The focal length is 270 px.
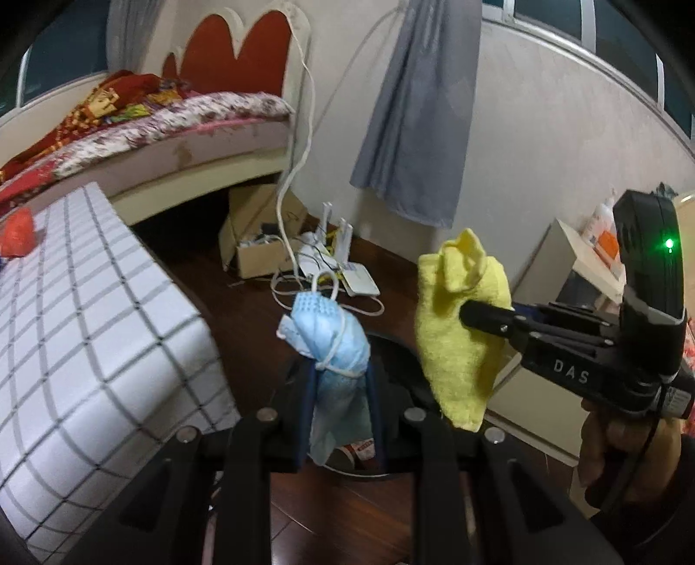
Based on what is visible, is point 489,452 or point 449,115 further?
point 449,115

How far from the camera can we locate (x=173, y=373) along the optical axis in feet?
0.437

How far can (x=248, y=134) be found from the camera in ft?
2.254

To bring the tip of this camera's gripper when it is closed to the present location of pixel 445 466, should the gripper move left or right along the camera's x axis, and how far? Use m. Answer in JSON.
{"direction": "right", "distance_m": 0.026}

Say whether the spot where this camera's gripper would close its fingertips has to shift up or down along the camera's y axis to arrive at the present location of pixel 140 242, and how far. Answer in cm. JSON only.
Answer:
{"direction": "up", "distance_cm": 8.4}

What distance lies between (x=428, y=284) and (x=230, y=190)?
88.4cm

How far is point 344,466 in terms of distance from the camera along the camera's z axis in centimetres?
37.4

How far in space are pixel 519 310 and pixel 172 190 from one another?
784 mm

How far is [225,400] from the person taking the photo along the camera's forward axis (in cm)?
20.0

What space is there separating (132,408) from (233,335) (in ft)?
1.869

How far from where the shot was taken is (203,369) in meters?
0.156

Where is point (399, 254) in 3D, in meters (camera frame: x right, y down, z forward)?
(0.209, -0.148, 0.903)

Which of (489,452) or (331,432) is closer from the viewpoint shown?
(489,452)

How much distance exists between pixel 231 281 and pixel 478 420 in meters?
0.792

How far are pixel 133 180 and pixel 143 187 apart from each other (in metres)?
0.043

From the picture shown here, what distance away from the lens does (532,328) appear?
0.120 meters

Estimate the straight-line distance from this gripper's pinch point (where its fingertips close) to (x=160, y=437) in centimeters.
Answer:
14.5

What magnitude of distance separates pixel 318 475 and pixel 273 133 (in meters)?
0.980

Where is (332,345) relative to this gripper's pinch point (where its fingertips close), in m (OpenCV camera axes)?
(-0.003, -0.015, -0.026)

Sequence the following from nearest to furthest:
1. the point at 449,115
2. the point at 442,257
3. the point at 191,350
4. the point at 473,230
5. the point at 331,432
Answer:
the point at 331,432 < the point at 191,350 < the point at 442,257 < the point at 449,115 < the point at 473,230

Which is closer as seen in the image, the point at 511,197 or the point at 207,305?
the point at 511,197

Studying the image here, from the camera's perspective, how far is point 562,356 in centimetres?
9.0

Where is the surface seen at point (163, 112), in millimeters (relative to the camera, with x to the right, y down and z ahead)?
(-478, -498, 469)

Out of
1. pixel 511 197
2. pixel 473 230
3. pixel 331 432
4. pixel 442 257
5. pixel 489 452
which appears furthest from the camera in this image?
pixel 473 230

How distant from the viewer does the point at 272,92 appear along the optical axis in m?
0.751

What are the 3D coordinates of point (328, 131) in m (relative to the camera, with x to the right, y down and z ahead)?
(-0.040, -0.575, 0.798)

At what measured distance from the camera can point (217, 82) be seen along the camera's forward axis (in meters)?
0.838
